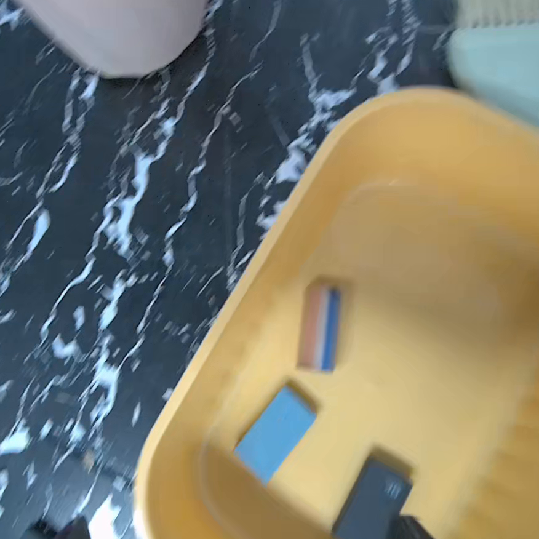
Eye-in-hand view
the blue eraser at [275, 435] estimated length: 2 inches.
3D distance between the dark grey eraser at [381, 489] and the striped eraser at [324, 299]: 4 inches.
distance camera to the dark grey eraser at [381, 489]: 9 inches.
